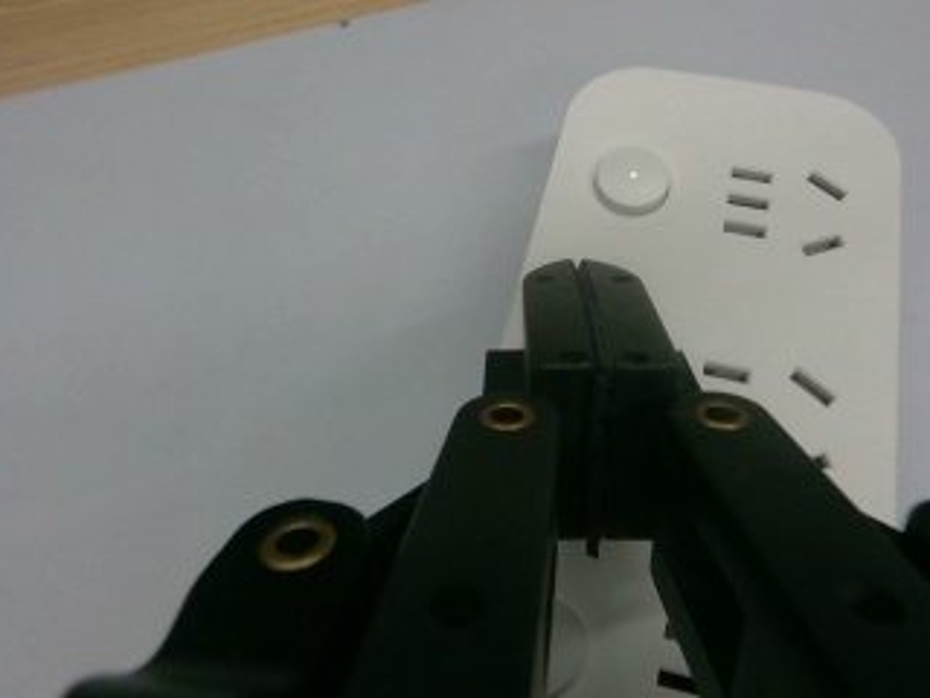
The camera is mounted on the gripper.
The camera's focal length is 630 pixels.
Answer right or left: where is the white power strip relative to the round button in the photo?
Right
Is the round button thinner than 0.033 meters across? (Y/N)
Y
